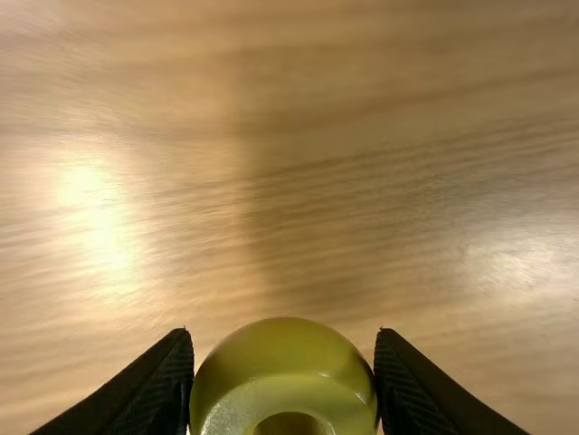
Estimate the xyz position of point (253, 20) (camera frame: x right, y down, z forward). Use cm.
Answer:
(-0.9, -5.8, 10.2)

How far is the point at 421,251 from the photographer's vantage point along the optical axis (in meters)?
0.14

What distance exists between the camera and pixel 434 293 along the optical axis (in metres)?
0.15

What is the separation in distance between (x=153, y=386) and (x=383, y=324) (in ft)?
0.34

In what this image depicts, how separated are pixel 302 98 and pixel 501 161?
0.08 metres

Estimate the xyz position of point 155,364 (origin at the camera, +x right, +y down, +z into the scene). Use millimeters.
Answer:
(-27, 30, 72)

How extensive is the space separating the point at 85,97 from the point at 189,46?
1.38 inches

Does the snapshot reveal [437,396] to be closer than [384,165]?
Yes

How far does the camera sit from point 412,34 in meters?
0.11

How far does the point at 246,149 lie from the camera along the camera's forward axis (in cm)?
11.6

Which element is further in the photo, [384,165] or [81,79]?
[384,165]

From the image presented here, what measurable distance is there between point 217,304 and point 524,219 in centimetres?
12.5

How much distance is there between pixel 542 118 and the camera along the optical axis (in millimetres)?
123

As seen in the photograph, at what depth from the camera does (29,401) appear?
0.469 ft

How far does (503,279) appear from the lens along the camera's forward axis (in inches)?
5.80

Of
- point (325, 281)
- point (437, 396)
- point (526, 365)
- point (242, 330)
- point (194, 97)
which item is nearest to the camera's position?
point (437, 396)

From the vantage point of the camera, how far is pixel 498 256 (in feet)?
0.47
